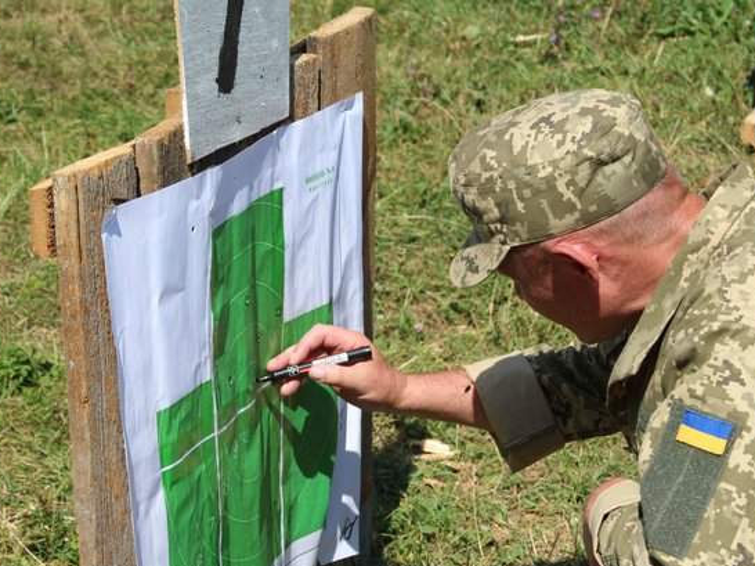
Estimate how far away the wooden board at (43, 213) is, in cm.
206.8
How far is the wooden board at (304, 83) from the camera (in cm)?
275.8
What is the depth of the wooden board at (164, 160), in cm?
225.2
